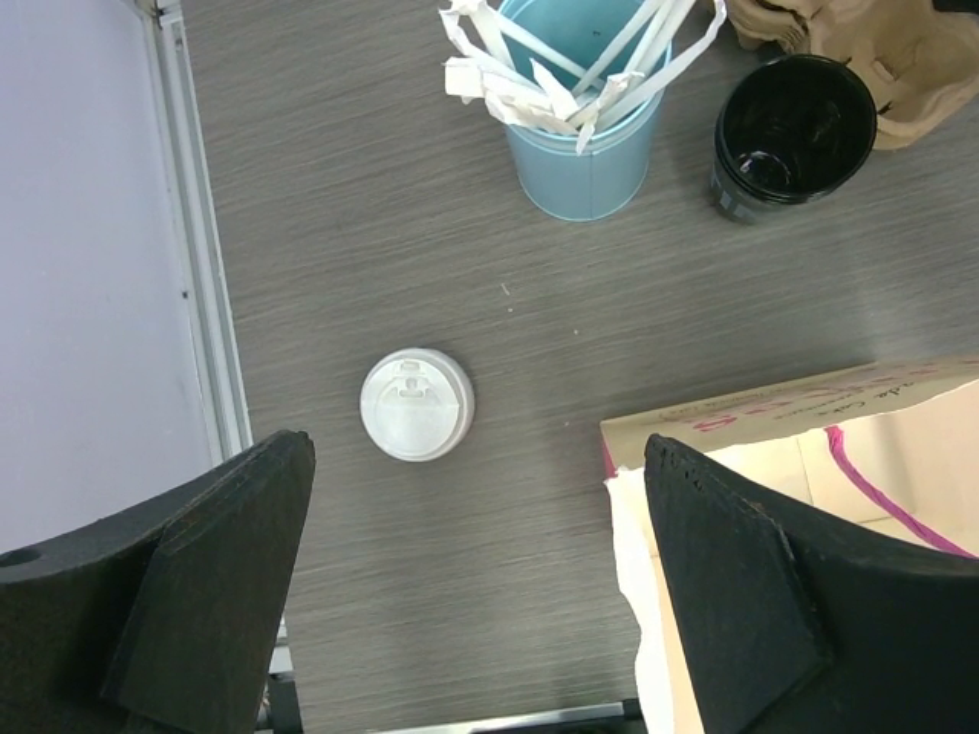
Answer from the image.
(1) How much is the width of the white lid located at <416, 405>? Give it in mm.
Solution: roughly 89 mm
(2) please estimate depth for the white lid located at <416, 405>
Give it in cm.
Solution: About 46.9 cm from the camera.
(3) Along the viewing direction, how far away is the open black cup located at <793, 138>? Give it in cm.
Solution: Around 42.0 cm.
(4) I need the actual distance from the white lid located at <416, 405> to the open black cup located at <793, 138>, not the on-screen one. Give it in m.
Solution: That's roughly 0.335 m.
